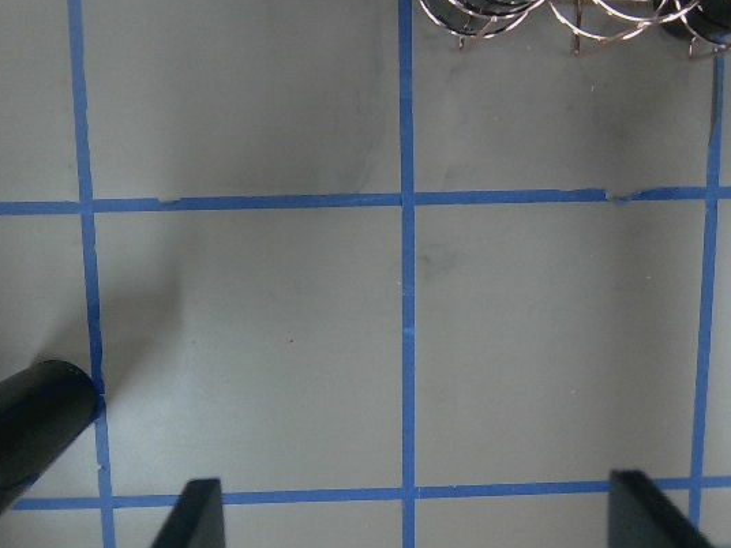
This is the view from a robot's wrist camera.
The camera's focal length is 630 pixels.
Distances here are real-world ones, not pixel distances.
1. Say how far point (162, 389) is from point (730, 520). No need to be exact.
Just about 19 in.
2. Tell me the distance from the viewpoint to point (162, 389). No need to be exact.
Its depth is about 20 in.
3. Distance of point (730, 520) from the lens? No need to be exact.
Roughly 21 in from the viewpoint.
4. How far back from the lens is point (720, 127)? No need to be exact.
Looks like 19 in.
